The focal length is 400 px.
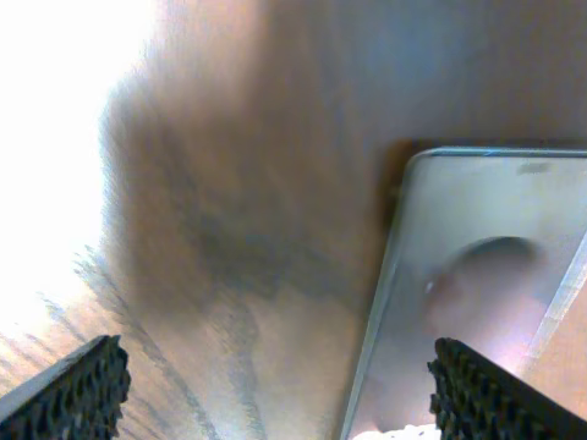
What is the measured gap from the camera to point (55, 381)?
0.230 ft

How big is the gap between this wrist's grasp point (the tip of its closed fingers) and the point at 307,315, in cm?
4.0

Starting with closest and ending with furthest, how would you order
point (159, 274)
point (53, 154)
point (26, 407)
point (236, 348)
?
1. point (26, 407)
2. point (53, 154)
3. point (159, 274)
4. point (236, 348)

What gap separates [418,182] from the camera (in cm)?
11.9

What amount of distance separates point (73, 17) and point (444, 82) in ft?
0.29

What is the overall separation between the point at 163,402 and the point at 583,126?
166 mm

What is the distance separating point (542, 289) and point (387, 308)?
70 millimetres

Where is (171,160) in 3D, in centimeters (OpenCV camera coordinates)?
(-3.0, -1.4, 9.6)

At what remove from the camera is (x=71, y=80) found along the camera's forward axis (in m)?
0.08

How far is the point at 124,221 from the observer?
0.10 meters

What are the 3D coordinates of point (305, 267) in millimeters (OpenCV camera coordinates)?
(3, 15, 123)

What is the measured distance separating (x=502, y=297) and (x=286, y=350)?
0.288 ft

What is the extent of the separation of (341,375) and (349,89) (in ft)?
0.36

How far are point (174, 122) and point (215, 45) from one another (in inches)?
0.77

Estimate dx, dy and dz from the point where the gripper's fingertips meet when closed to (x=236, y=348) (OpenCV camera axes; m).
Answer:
(-0.017, 0.010, 0.038)

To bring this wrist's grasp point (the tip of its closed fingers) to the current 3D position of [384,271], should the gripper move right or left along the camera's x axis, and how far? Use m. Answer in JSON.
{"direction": "right", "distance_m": 0.033}

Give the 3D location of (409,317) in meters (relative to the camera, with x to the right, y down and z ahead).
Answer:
(0.043, 0.036, 0.149)

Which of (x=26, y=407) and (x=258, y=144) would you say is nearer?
(x=26, y=407)

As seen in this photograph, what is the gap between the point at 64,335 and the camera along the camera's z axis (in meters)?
0.11

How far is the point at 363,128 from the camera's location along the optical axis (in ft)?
0.35

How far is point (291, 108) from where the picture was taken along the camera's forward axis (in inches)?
3.85

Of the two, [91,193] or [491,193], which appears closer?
[91,193]

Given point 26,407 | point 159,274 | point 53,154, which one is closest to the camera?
point 26,407

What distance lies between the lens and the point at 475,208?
0.427 ft

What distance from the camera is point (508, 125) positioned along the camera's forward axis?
0.385 ft

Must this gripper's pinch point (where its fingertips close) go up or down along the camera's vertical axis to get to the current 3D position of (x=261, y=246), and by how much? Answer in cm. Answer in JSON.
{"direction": "up", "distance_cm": 2.6}
